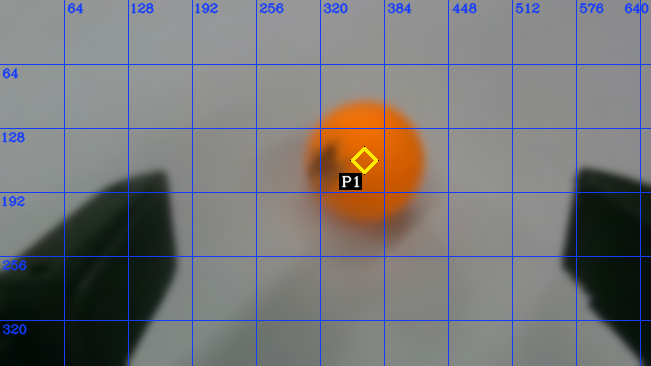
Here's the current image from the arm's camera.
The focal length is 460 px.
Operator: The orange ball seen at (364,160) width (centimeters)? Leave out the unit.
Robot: 3.8
